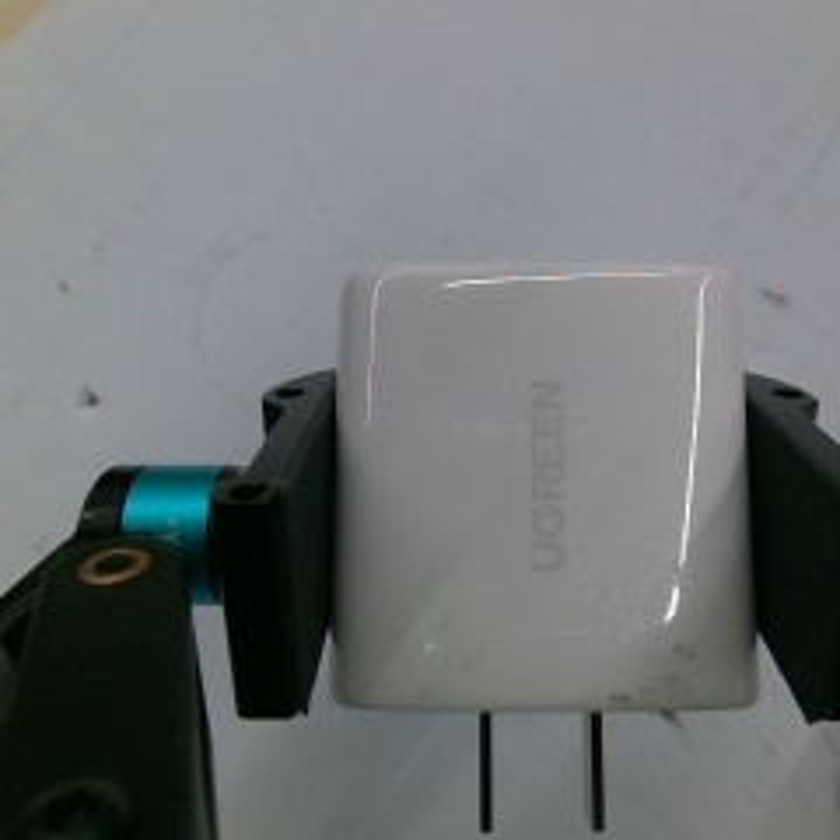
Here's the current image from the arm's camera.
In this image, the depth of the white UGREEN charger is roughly 9 cm.
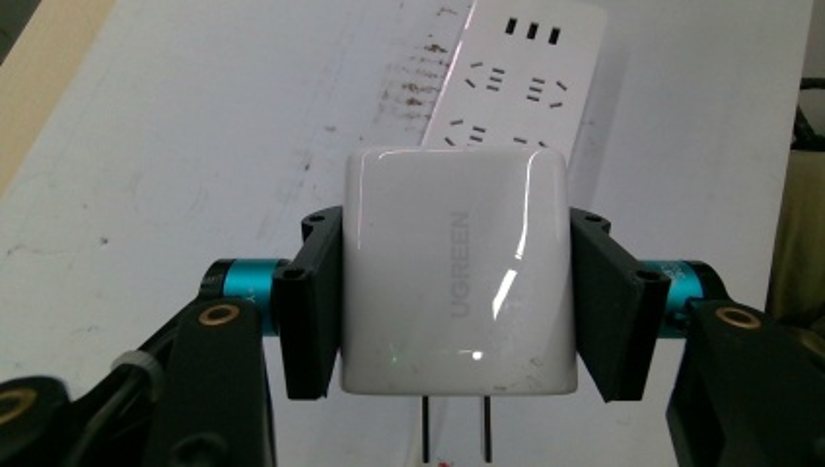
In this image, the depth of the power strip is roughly 26 cm.
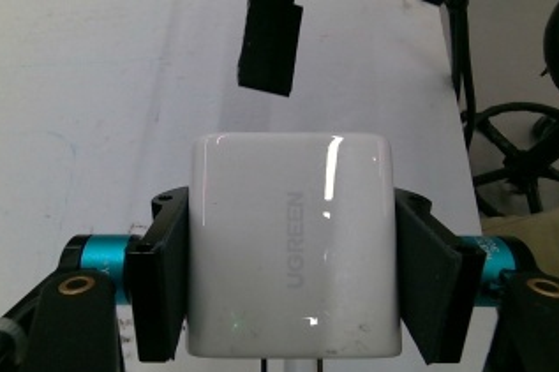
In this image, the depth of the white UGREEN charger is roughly 9 cm.
